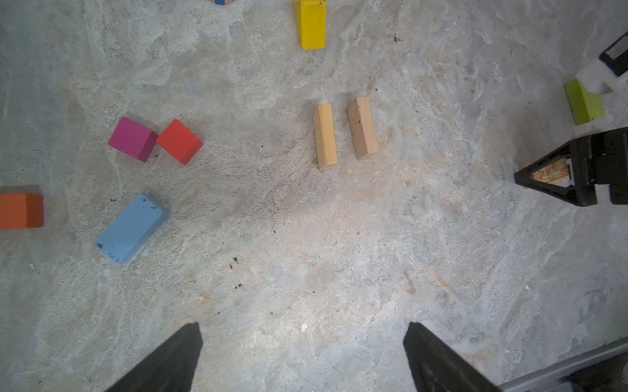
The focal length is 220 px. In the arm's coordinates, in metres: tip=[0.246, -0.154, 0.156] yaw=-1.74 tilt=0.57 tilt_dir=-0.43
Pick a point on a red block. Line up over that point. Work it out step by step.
Red block: pixel (180, 142)
Spot straight below the gripper: (279, 270)
Error right in the picture ≈ -0.100 m
Error up in the picture ≈ 0.125 m
Picture right, in the arm's axes = (cos(yaw), sin(yaw)) = (cos(-1.74), sin(-1.74)) = (-0.168, -0.986)
Picture up, in the arm's axes = (-sin(yaw), cos(yaw)) = (0.986, -0.168)
Move = error right × picture right + error up × picture up = -0.100 × (-0.168, -0.986) + 0.125 × (0.986, -0.168) = (0.140, 0.078) m
Goal = tip + move = (0.246, -0.154) + (0.140, 0.078) = (0.386, -0.076) m
Distance to move = √(0.140² + 0.078²) = 0.160 m
Lined up already (within 0.02 m)? 0.160 ≥ 0.02, so no
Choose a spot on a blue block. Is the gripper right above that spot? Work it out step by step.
Blue block: pixel (123, 238)
Spot straight below the gripper: (279, 270)
Error right in the picture ≈ -0.149 m
Error up in the picture ≈ 0.036 m
Picture right, in the arm's axes = (cos(yaw), sin(yaw)) = (cos(-1.74), sin(-1.74)) = (-0.168, -0.986)
Picture up, in the arm's axes = (-sin(yaw), cos(yaw)) = (0.986, -0.168)
Move = error right × picture right + error up × picture up = -0.149 × (-0.168, -0.986) + 0.036 × (0.986, -0.168) = (0.061, 0.141) m
Goal = tip + move = (0.246, -0.154) + (0.061, 0.141) = (0.307, -0.013) m
Distance to move = √(0.061² + 0.141²) = 0.154 m
Lined up (within 0.02 m)? 0.154 ≥ 0.02, so no
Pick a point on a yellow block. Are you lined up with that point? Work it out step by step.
Yellow block: pixel (315, 29)
Spot straight below the gripper: (279, 270)
Error right in the picture ≈ 0.040 m
Error up in the picture ≈ 0.254 m
Picture right, in the arm's axes = (cos(yaw), sin(yaw)) = (cos(-1.74), sin(-1.74)) = (-0.168, -0.986)
Picture up, in the arm's axes = (-sin(yaw), cos(yaw)) = (0.986, -0.168)
Move = error right × picture right + error up × picture up = 0.040 × (-0.168, -0.986) + 0.254 × (0.986, -0.168) = (0.244, -0.082) m
Goal = tip + move = (0.246, -0.154) + (0.244, -0.082) = (0.490, -0.236) m
Distance to move = √(0.244² + (-0.082)²) = 0.257 m
Lined up (within 0.02 m)? 0.257 ≥ 0.02, so no
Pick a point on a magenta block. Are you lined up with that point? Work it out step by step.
Magenta block: pixel (131, 139)
Spot straight below the gripper: (279, 270)
Error right in the picture ≈ -0.144 m
Error up in the picture ≈ 0.126 m
Picture right, in the arm's axes = (cos(yaw), sin(yaw)) = (cos(-1.74), sin(-1.74)) = (-0.168, -0.986)
Picture up, in the arm's axes = (-sin(yaw), cos(yaw)) = (0.986, -0.168)
Move = error right × picture right + error up × picture up = -0.144 × (-0.168, -0.986) + 0.126 × (0.986, -0.168) = (0.148, 0.121) m
Goal = tip + move = (0.246, -0.154) + (0.148, 0.121) = (0.394, -0.033) m
Distance to move = √(0.148² + 0.121²) = 0.191 m
Lined up (within 0.02 m)? 0.191 ≥ 0.02, so no
